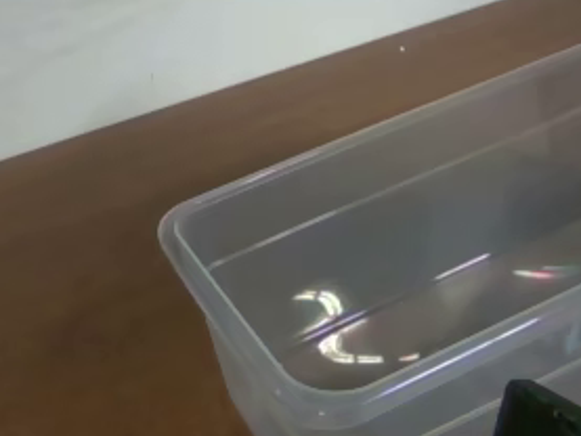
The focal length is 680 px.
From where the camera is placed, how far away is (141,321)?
0.381 m

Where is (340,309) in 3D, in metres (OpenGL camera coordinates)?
(0.024, -0.046, -0.359)

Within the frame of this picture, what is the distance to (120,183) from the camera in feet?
1.705

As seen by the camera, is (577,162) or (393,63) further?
(393,63)

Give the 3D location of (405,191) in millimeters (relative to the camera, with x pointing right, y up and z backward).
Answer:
(54, 13, -343)

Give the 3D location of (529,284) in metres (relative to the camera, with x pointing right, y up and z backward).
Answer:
(0.118, -0.033, -0.372)

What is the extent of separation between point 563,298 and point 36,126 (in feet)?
1.611

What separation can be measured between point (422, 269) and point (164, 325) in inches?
5.55

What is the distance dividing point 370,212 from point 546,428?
0.249m

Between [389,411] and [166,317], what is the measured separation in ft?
0.679

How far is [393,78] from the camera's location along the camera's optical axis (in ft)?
2.001

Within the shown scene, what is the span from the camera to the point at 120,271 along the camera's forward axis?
1.390 ft

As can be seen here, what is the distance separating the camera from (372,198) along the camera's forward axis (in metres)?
0.334

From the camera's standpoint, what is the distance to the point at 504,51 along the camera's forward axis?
2.049 ft

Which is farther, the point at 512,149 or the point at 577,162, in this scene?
the point at 577,162

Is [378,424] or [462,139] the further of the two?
[462,139]

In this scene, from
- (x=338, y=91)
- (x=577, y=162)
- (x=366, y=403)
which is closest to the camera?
(x=366, y=403)

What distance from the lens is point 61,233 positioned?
46.8cm

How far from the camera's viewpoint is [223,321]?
23.0 cm

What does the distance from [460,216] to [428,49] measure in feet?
1.066

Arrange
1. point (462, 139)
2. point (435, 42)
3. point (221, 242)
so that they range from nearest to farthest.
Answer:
point (221, 242)
point (462, 139)
point (435, 42)

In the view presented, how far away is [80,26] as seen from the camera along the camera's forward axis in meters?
0.563

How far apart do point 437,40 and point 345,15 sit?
0.293ft
